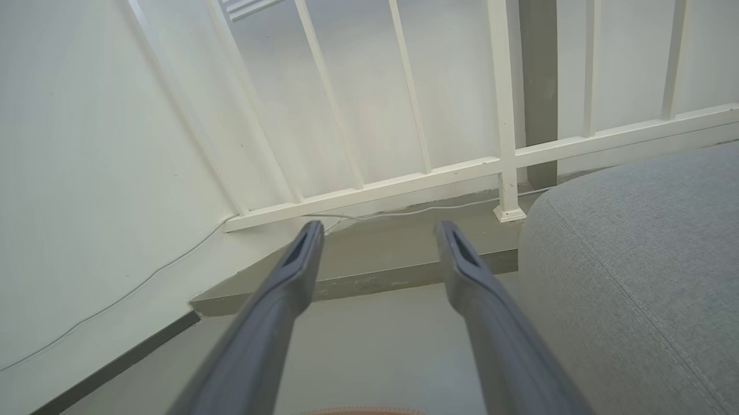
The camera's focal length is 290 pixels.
The estimated depth of the spot at pixel (x=600, y=96) from the camera is 66 centimetres.
In terms of distance to the camera, between the spot at pixel (x=409, y=314) and the spot at pixel (x=430, y=240) the larger belongs to the spot at pixel (x=430, y=240).
The camera sees the spot at pixel (x=78, y=237) at a depth of 69 centimetres.
